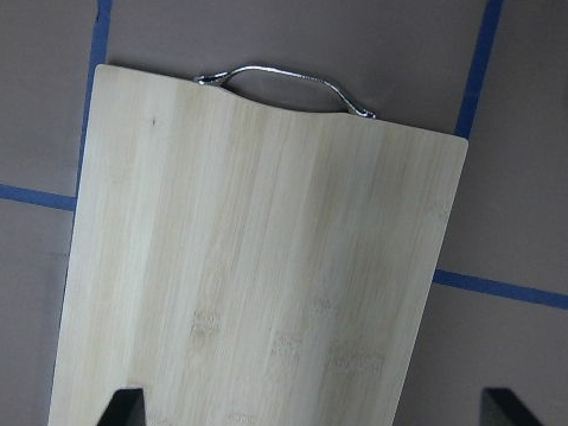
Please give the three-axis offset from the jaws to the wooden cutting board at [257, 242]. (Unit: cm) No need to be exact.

2 left / 1 up / 21 forward

